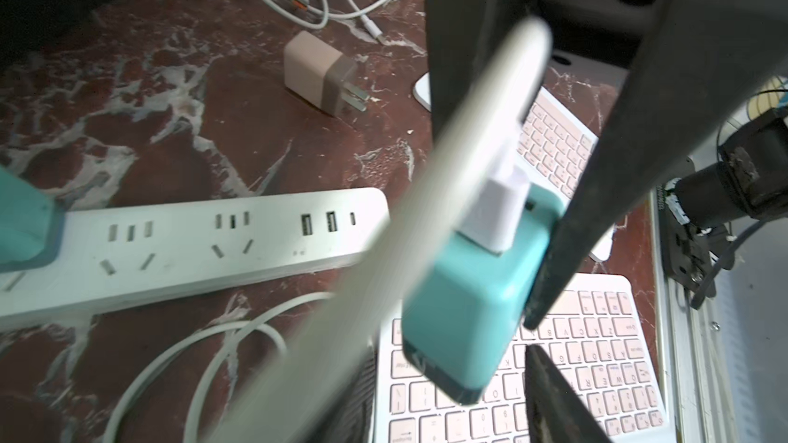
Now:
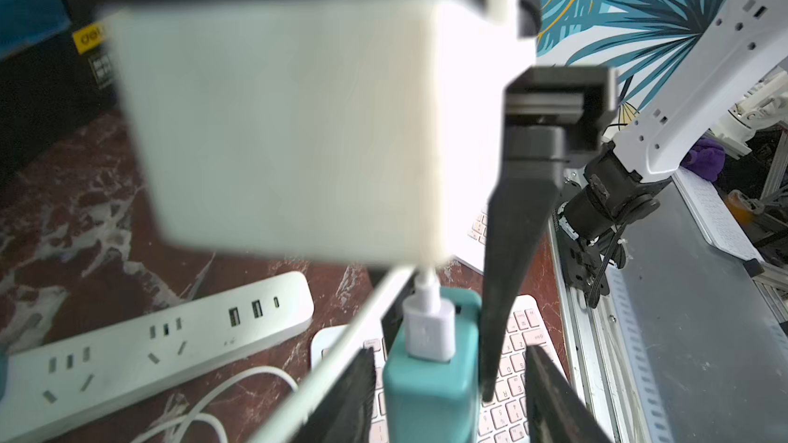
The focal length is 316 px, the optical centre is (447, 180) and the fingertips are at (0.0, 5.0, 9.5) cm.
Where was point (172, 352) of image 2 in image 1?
[237, 248]
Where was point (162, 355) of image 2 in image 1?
[226, 249]
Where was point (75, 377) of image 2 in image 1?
[135, 252]
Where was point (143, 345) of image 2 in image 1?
[208, 234]
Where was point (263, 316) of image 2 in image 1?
[336, 232]
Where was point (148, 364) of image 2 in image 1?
[211, 256]
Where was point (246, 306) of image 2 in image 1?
[319, 216]
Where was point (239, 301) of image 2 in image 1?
[313, 207]
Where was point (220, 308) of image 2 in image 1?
[292, 211]
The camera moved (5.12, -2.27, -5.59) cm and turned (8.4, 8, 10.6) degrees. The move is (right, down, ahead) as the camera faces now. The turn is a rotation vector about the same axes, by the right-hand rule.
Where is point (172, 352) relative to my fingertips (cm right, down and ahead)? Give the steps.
Same point in image 1: (237, 248)
Lens distortion: small
Without the rotation = (237, 248) rotated by (-8.4, -8, -10.6) degrees = (176, 359)
Parallax in y = 359 - 352 = 7 px, too small to triangulate
Depth by eye ≈ 19.9 cm
Right of the camera ≈ -17.4 cm
Down from the camera ≈ 10.2 cm
Offset = (right, down, depth) - fingertips = (-17.4, 10.2, 19.9) - (0.0, 5.0, 9.5) = (-17.4, 5.2, 10.4) cm
Between the fingers? no
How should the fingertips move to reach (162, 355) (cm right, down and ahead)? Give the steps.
Same point in image 1: (226, 249)
Lens distortion: small
Without the rotation = (226, 249) rotated by (-8.4, -8, -10.6) degrees = (162, 363)
Parallax in y = 363 - 355 = 8 px, too small to triangulate
Depth by eye ≈ 19.6 cm
Right of the camera ≈ -17.8 cm
Down from the camera ≈ 10.2 cm
Offset = (right, down, depth) - fingertips = (-17.8, 10.2, 19.6) - (0.0, 5.0, 9.5) = (-17.8, 5.2, 10.1) cm
Between the fingers? no
